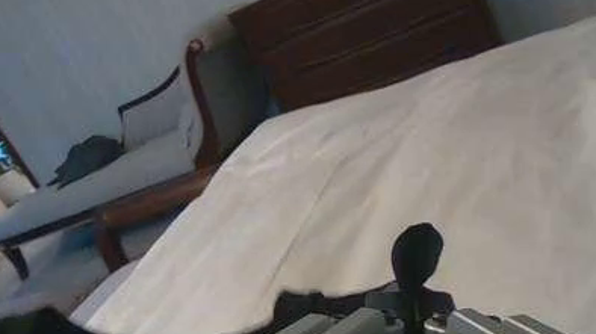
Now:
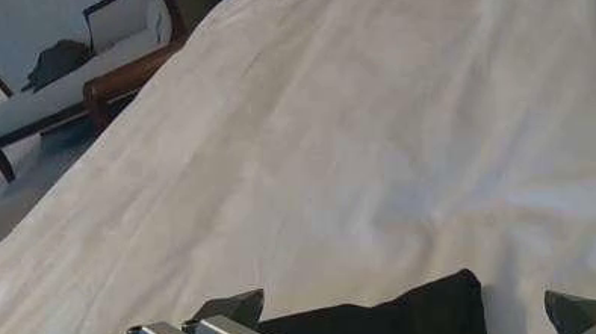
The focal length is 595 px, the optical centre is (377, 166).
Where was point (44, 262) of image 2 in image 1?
out of view
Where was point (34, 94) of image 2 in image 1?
[58, 190]
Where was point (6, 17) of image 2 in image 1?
[42, 109]
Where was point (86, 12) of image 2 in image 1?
[122, 109]
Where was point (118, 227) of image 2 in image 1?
out of view
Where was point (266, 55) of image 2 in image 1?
[300, 251]
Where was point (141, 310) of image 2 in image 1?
out of view
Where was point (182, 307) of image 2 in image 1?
out of view
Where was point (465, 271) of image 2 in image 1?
out of view
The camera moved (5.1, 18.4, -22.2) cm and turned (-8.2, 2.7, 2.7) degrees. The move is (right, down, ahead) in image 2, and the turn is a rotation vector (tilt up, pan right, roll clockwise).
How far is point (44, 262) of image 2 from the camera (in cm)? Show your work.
Same point in image 1: out of view, so can't triangulate
Depth by eye ≈ 67.8 cm
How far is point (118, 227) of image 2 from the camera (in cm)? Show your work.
Same point in image 1: out of view, so can't triangulate
Depth by eye ≈ 66.9 cm
